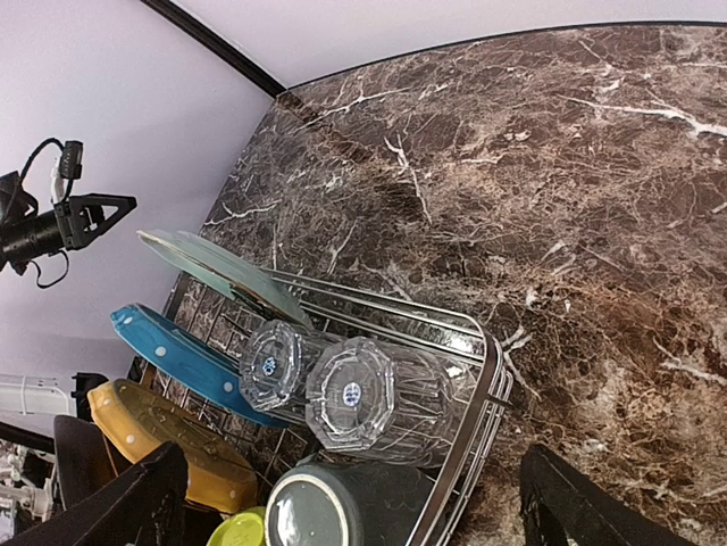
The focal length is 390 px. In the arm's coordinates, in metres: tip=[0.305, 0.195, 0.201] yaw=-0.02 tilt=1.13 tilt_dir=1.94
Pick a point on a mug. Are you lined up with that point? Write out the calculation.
Mug: pixel (341, 515)
Where the gripper would land if it went straight down: (536, 466)
Error right in the picture ~ -0.075 m
Error up in the picture ~ -0.020 m
Picture right, in the arm's axes = (cos(yaw), sin(yaw)) = (cos(-0.02), sin(-0.02)) = (1.000, -0.020)
Picture up, in the arm's axes = (-sin(yaw), cos(yaw)) = (0.020, 1.000)
Move = error right * picture right + error up * picture up = -0.075 * (1.000, -0.020) + (-0.020) * (0.020, 1.000) = (-0.075, -0.018) m
Target = tip + move = (0.305, 0.195) + (-0.075, -0.018) = (0.230, 0.177) m
Distance to move = sqrt((-0.075)**2 + (-0.018)**2) = 0.077 m
Lined up (within 0.02 m)? 0.077 >= 0.02, so no
